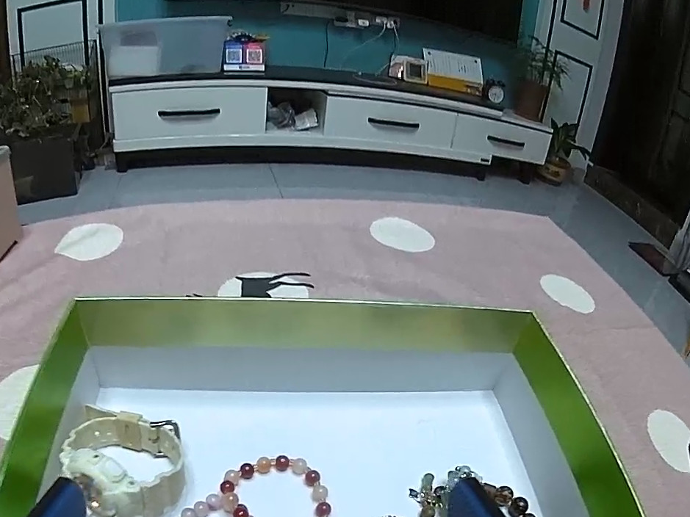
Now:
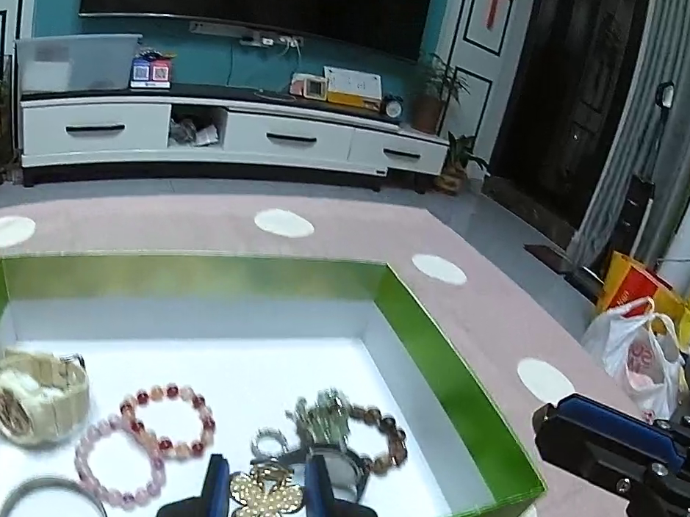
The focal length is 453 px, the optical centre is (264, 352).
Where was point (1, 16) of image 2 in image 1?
[80, 2]
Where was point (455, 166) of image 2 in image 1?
[558, 155]
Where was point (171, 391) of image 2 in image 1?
[280, 462]
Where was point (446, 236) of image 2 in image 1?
[572, 251]
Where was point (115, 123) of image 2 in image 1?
[209, 107]
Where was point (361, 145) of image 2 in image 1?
[464, 132]
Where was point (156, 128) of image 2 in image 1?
[253, 113]
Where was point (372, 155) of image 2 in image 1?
[476, 142]
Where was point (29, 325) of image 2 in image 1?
[113, 372]
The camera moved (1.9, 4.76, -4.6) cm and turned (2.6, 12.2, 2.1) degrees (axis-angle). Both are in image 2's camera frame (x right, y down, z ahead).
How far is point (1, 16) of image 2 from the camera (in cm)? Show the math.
Match in image 1: (80, 2)
Lens distortion: too large to triangulate
Depth ≈ 125.7 cm
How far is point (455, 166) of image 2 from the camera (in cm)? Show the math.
Match in image 1: (558, 155)
Lens distortion: too large to triangulate
Depth ≈ 234.0 cm
